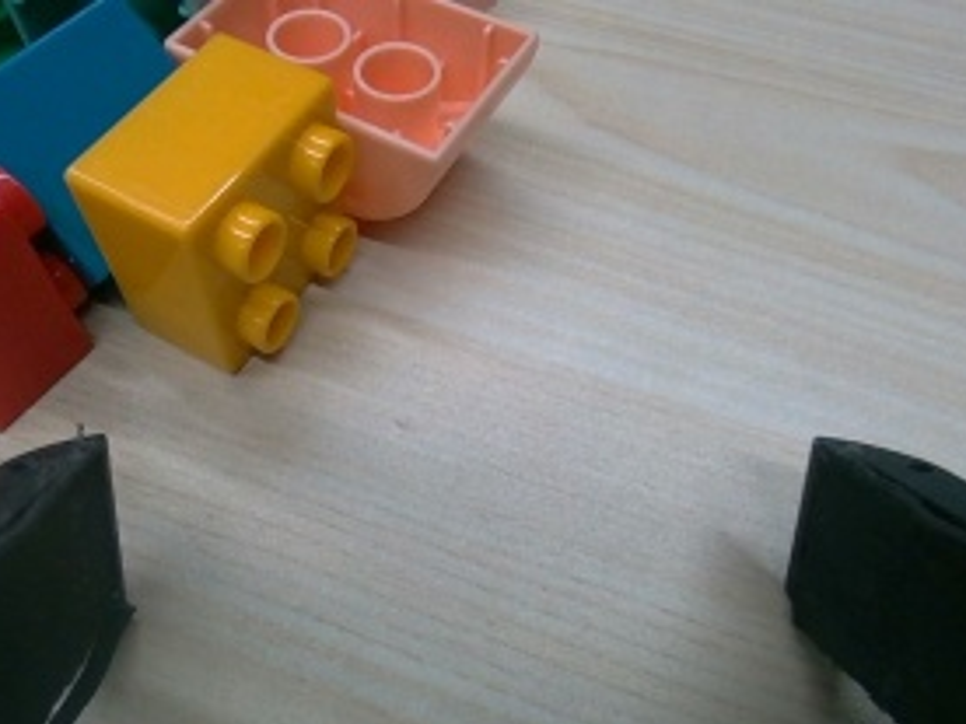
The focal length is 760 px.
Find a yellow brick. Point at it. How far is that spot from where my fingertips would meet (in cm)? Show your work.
Where the fingertips would meet: pixel (447, 463), depth ≈ 11.2 cm
Yellow brick: pixel (218, 201), depth ≈ 8.9 cm
Forward = object depth - fingertip depth = 8.9 - 11.2 = -2.3 cm
Right of the fingertips ≈ -2.9 cm
Down from the fingertips ≈ -3.2 cm
Total distance = sqrt(forward^2 + right^2 + down^2) = sqrt((-2.3)^2 + (-2.9)^2 + (-3.2)^2) = 4.9 cm
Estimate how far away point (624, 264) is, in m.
0.12
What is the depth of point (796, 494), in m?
0.11
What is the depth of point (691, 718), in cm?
9.2
